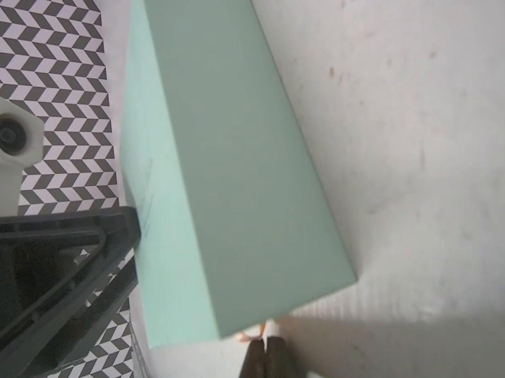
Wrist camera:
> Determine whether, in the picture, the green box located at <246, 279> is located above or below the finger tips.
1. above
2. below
1
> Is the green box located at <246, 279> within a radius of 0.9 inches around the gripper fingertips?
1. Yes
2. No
2
